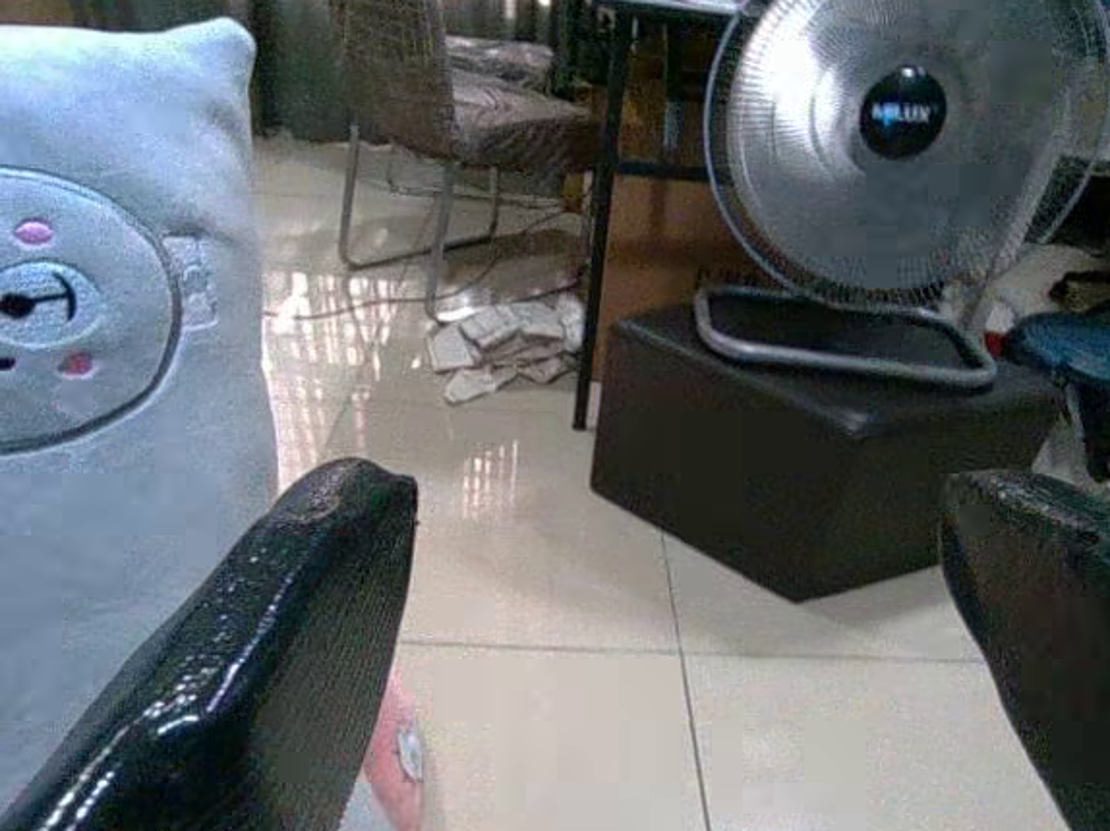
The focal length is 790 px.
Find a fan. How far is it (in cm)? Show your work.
Pixel: (907, 142)
Edge pixels: (709, 168), (1081, 186)
Apparent size = √((1081 − 709)² + (186 − 168)²) = 372 px
True size ≈ 42.8 cm
Distance = focal length × true size / apparent size = 790 × 42.8 / 372 = 90.9 cm
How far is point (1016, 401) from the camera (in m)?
1.01
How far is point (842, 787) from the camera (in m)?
0.86
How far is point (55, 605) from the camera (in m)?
0.24
